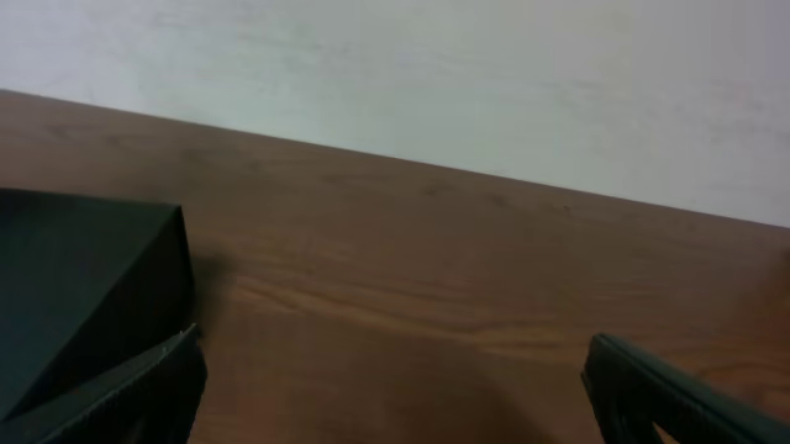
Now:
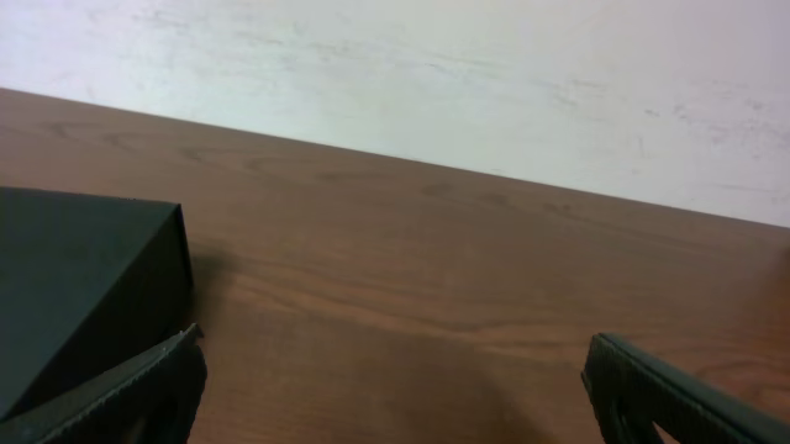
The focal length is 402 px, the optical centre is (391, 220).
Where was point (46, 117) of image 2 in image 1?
[48, 118]
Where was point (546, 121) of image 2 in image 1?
[547, 122]
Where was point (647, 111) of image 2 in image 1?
[648, 112]
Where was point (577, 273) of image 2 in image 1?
[577, 274]
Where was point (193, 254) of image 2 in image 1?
[193, 255]
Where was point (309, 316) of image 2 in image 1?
[309, 317]
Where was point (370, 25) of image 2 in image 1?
[371, 26]
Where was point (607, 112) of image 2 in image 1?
[609, 113]
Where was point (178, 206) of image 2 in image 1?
[178, 208]
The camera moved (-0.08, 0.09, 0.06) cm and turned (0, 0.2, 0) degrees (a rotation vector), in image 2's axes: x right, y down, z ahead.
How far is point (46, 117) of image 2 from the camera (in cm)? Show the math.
Match in image 1: (48, 118)
Lens distortion: small
With the camera's turn undone = (48, 118) rotated by (0, -0.2, 0) degrees = (46, 118)
Parallax in y = 118 - 117 = 1 px, too small to triangulate
Depth ~ 56.9 cm
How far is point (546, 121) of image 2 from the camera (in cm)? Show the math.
Match in image 1: (547, 122)
Lens distortion: small
With the camera's turn undone = (547, 122) rotated by (0, -0.2, 0) degrees = (545, 122)
Parallax in x = 545 - 546 = -1 px, too small to triangulate
Depth ~ 55.5 cm
